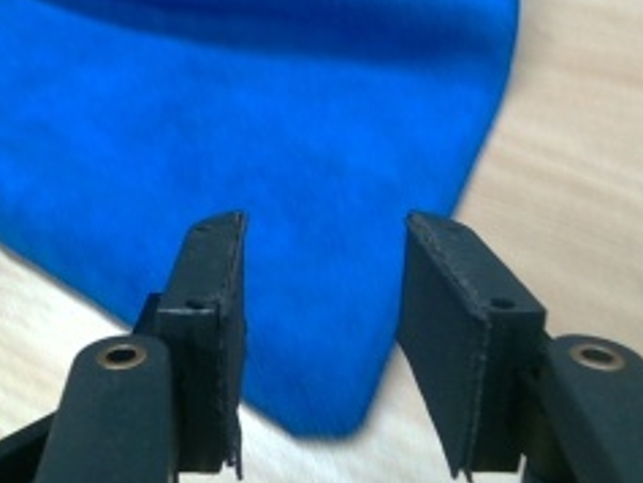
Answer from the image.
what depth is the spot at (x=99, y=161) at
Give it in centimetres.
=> 21.8 centimetres
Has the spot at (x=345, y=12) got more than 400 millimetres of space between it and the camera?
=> no
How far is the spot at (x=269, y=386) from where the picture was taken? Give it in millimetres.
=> 161 millimetres
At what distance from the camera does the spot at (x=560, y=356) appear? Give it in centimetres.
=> 7.1 centimetres
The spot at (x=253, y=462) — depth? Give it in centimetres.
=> 15.1 centimetres
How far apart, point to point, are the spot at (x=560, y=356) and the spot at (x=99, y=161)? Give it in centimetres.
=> 19.0 centimetres
